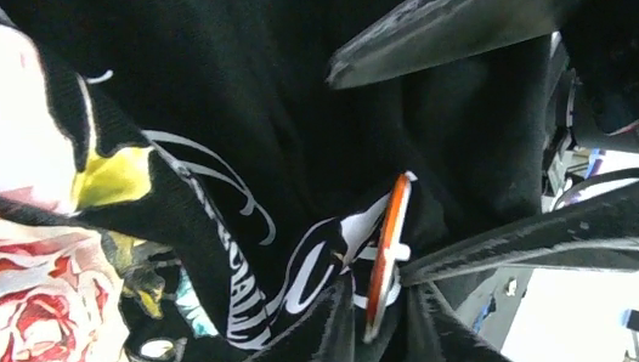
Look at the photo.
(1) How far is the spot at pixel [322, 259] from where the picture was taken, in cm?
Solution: 13.7 centimeters
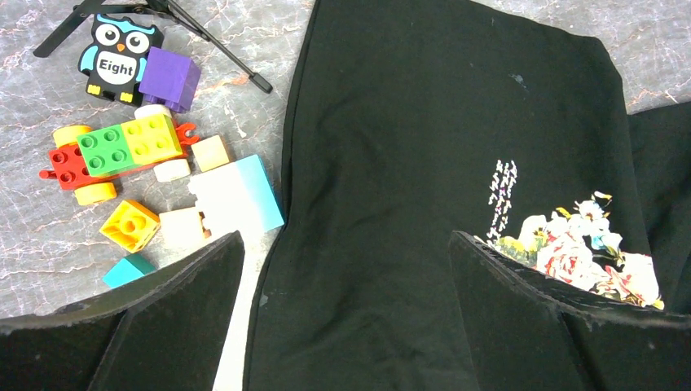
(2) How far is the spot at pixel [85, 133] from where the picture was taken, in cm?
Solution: 25.8 centimeters
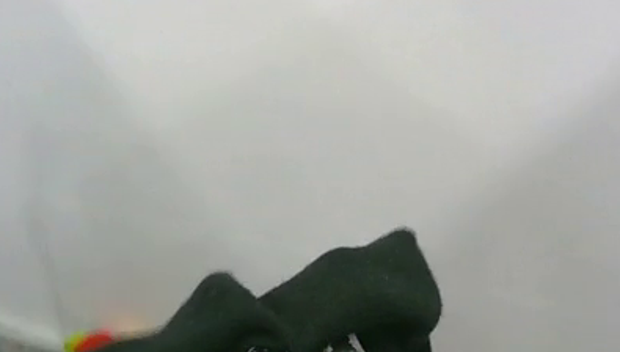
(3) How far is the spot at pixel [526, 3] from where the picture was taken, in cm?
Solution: 61.7 centimeters
